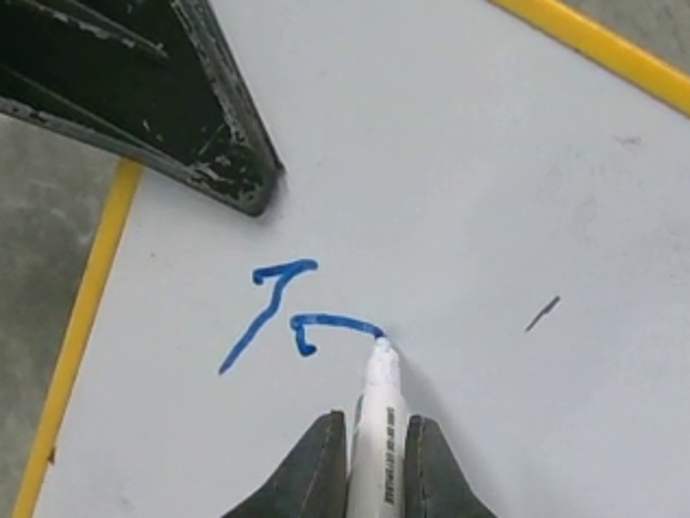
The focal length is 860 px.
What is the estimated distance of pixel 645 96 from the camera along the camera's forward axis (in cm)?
16.6

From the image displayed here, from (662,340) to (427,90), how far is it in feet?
0.241

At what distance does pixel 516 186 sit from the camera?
0.182 metres

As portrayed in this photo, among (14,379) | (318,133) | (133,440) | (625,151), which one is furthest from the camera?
(14,379)

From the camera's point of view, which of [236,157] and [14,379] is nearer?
[236,157]

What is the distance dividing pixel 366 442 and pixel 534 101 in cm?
7.8

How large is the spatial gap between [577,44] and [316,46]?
2.20 inches

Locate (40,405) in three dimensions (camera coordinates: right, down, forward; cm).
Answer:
(-13.1, 6.4, 37.5)

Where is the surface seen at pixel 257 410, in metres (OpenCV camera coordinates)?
(-0.023, 0.040, 0.228)

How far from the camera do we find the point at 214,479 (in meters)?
0.241

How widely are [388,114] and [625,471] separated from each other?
0.097 m

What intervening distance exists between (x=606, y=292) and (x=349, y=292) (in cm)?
6.1

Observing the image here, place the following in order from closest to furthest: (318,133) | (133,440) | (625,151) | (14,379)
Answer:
1. (625,151)
2. (318,133)
3. (133,440)
4. (14,379)

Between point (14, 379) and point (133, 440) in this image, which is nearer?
point (133, 440)

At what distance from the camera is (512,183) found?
0.182 m

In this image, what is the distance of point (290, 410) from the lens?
224 millimetres

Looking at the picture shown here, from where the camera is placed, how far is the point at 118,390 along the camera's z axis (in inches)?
9.61

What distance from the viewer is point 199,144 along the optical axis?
7.79 inches

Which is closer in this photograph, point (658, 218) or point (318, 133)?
point (658, 218)

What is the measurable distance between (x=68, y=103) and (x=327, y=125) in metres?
0.059

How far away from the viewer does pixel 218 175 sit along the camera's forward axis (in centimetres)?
20.0

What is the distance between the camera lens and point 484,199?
186 mm

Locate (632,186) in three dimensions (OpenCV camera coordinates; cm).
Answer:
(5.9, -1.5, 17.3)
